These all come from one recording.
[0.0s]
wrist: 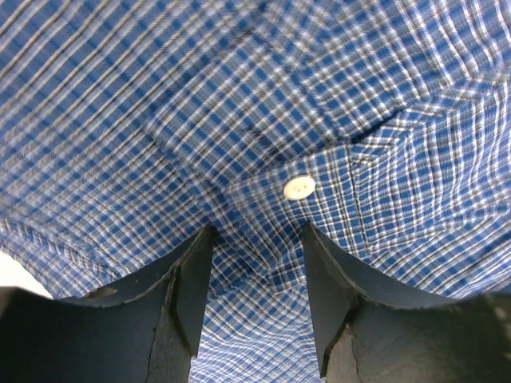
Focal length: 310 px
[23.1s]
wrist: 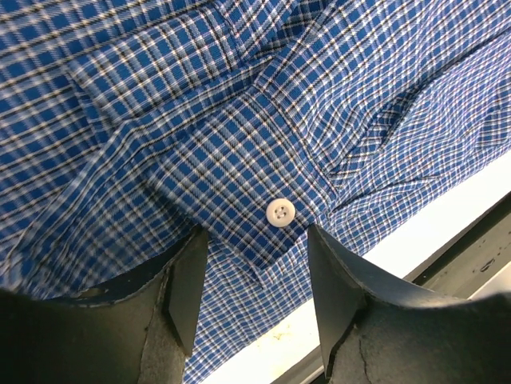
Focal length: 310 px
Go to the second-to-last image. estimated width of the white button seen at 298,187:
1.4 centimeters
